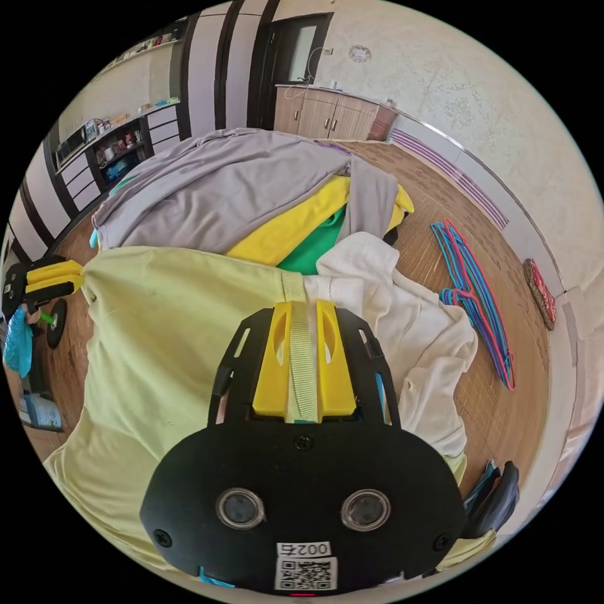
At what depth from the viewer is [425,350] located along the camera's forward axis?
262 mm

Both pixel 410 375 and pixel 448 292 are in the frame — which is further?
pixel 448 292

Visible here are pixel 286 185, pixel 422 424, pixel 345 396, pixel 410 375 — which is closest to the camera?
pixel 345 396

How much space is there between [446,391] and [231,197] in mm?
515

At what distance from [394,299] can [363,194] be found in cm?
19.4

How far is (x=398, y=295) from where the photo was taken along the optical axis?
0.26m

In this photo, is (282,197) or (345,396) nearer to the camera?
(345,396)

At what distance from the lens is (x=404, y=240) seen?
418 millimetres

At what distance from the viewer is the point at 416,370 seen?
22.7cm

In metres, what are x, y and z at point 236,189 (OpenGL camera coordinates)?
(-0.137, 0.234, -0.296)

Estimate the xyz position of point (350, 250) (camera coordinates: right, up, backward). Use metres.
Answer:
(0.069, 0.081, -0.248)

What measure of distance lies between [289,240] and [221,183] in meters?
0.23

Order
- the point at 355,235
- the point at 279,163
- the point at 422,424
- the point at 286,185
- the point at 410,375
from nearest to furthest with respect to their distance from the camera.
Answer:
the point at 422,424 < the point at 410,375 < the point at 355,235 < the point at 286,185 < the point at 279,163

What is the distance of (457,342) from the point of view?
23.6 centimetres

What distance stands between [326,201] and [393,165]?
42.02 inches

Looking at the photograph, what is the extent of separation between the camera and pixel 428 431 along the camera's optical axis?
163 mm

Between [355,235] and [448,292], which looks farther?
[448,292]

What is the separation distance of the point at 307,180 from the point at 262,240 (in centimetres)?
15.1

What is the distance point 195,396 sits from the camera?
151 millimetres

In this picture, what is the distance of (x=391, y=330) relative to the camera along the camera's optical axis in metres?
0.25

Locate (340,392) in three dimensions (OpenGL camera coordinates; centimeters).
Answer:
(1.5, -3.5, -6.4)

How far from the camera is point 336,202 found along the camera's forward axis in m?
0.27
